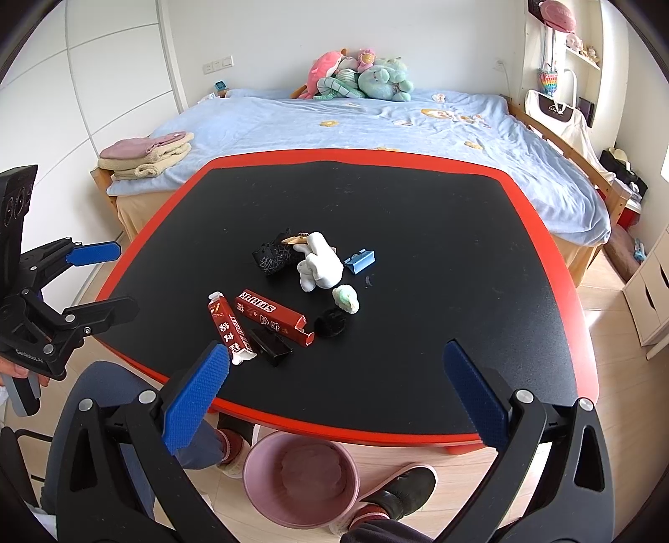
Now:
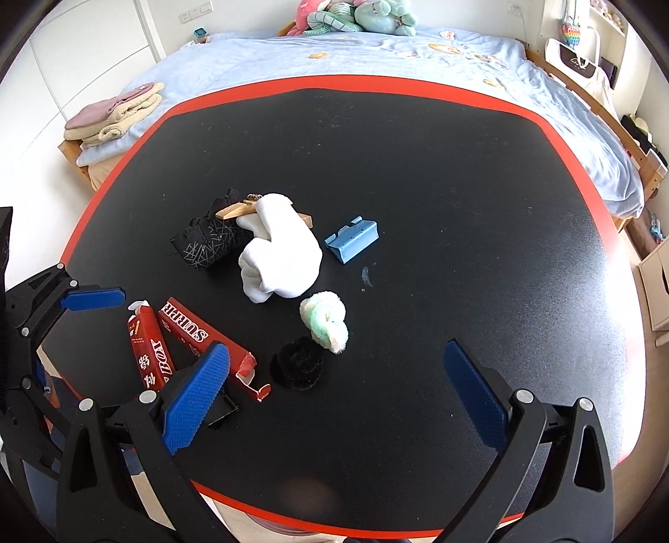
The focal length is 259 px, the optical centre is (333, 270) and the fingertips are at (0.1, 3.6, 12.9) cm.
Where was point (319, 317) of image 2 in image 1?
[344, 295]
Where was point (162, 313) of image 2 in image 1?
[239, 298]
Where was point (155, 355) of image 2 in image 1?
[232, 323]
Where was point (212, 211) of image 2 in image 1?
[277, 240]
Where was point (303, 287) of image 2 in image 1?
[334, 283]
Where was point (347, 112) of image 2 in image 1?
[356, 182]
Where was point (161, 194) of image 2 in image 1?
[221, 229]
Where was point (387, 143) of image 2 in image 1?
[383, 205]
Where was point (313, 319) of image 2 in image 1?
[340, 296]
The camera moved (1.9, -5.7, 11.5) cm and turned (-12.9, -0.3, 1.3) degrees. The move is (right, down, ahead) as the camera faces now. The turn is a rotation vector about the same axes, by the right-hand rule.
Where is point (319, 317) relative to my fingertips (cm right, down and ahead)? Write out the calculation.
Same point in image 1: (344, 295)
Lens distortion: small
With the camera's turn undone = (344, 295) rotated by (12.9, 0.3, -1.3) degrees = (345, 236)
Parallax in y = 236 - 317 = -81 px
Pixels from centre = 236 - 270 = -34 px
Depth = (focal length * move down - pixels from centre * move ahead) / parallax = (259 * (-5.7) - (-34) * 11.5) / (-81) = (-1476.3 - (-391)) / (-81) = -1085.3 / (-81) = 13.4 cm
Right of the camera = (x - centre x) * depth / focal length = (319 - 333) * 13.4 / 259 = -0.7 cm
Down from the camera = (y - centre y) * depth / focal length = (317 - 270) * 13.4 / 259 = 2.4 cm
Offset = (right, down, depth) - fingertips = (-0.7, 2.4, 13.4) - (0.1, 3.6, 12.9) = (-0.8, -1.2, 0.5) cm
Between the fingers? maybe
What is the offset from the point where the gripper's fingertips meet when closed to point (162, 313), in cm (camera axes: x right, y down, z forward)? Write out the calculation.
Same point in image 1: (239, 298)
Lens distortion: too large to triangulate
Depth by eye ≈ 14.7 cm
Right of the camera ≈ -11.8 cm
Down from the camera ≈ 2.9 cm
Offset = (right, down, depth) - fingertips = (-11.8, 2.9, 14.7) - (0.1, 3.6, 12.9) = (-11.9, -0.7, 1.8) cm
Between the fingers? no
